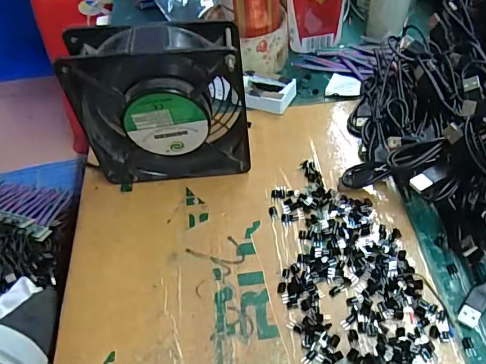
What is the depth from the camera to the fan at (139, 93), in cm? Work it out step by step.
Opposite edges: (55, 76), (243, 76)
True span across the line of sight ≈ 14.5 cm
Span in the image = 243 − 55 = 188 px
Focal length ≈ 430 px
Depth = focal length × true span ÷ span in the image = 430 × 14.5 ÷ 188 = 33.2 cm
